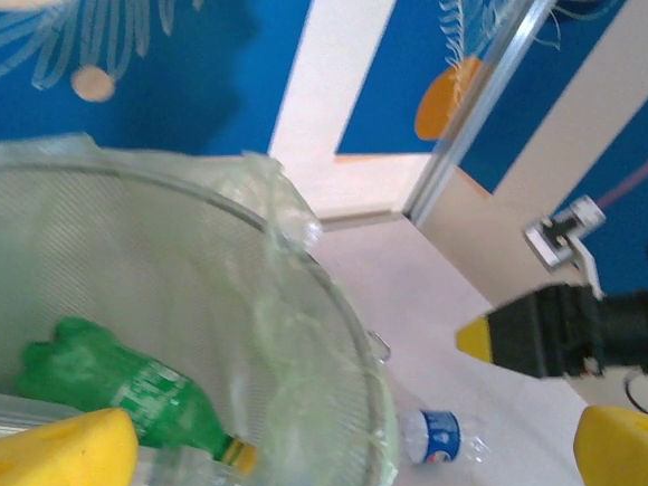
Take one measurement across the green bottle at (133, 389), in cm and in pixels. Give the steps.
Actual span ≈ 13.3 cm
Opposite edges: (25, 346), (220, 424)
Span in the image = √((220 - 25)² + (424 - 346)²) = 210 px
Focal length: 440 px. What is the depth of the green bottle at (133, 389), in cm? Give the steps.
Distance = focal length × actual span / span in the image = 440 × 13.3 / 210 = 27.9 cm
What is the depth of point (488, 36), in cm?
72.4
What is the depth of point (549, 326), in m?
0.293
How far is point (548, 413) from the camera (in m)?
0.644
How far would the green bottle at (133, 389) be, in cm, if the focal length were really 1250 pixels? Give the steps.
Distance = focal length × actual span / span in the image = 1250 × 13.3 / 210 = 79.2 cm
